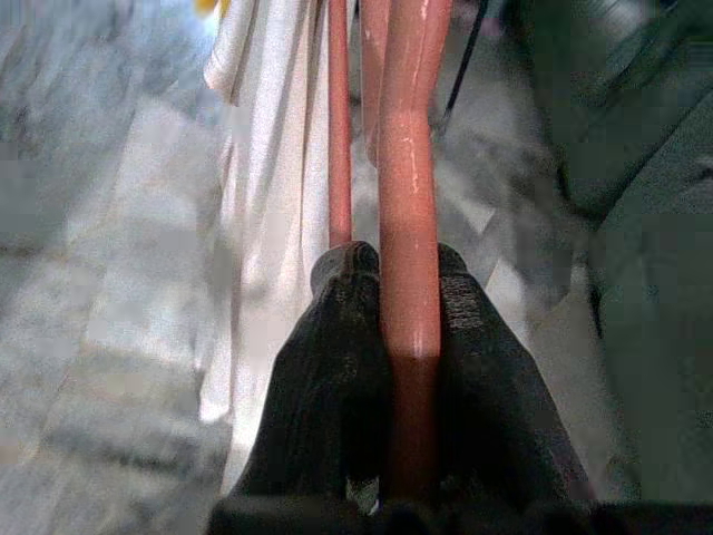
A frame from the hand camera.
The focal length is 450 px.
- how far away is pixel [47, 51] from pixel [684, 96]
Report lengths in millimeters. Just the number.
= 1442
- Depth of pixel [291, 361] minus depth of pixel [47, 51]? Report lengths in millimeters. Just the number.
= -1050
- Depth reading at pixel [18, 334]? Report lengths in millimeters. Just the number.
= 726
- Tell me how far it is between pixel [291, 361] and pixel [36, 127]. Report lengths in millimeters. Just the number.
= 1185
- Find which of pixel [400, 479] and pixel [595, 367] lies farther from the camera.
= pixel [595, 367]
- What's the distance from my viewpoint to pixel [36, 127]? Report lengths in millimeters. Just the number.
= 973
